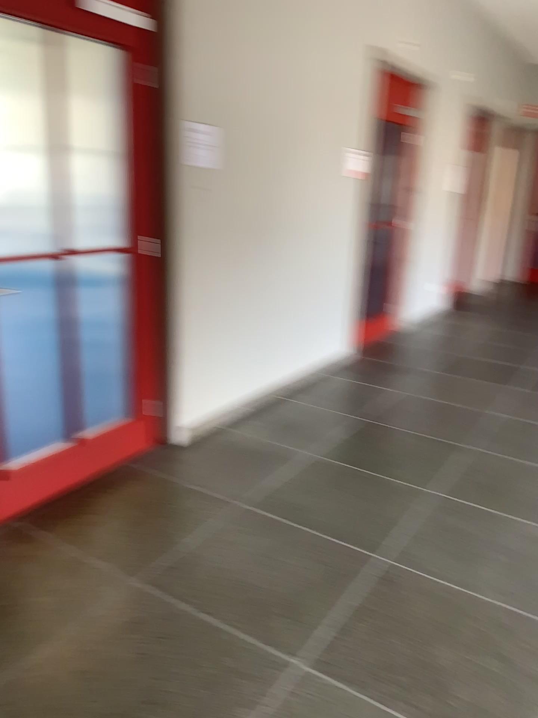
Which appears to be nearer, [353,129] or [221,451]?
[221,451]

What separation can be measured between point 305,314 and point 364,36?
220cm

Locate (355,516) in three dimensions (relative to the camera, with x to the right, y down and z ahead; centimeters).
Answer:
(39, 72, 272)

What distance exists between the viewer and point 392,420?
12.7ft

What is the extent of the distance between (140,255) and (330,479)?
4.86 ft

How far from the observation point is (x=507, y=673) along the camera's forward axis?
6.18ft

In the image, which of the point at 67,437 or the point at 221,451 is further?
the point at 221,451

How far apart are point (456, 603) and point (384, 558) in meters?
0.33

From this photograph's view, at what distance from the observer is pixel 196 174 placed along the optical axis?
319cm

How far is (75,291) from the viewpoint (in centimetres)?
266

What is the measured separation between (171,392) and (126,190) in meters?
1.12

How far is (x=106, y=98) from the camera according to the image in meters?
2.65

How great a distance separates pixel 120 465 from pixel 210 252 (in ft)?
4.21

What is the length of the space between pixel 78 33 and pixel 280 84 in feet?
5.05

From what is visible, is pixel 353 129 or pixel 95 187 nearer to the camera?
pixel 95 187

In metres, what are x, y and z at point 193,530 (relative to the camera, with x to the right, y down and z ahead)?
(-0.33, 0.74, 2.55)

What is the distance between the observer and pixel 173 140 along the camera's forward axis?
9.79 ft

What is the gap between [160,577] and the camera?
2.23 meters

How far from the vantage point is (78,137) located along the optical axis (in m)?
2.53

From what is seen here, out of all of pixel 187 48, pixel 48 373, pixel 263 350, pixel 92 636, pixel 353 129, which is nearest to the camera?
pixel 92 636

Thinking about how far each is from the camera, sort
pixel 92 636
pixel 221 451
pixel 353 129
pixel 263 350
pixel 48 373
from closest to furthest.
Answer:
1. pixel 92 636
2. pixel 48 373
3. pixel 221 451
4. pixel 263 350
5. pixel 353 129

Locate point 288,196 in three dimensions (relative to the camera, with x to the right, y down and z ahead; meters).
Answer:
(0.13, -1.09, 4.08)

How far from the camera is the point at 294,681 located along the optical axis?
70.5 inches
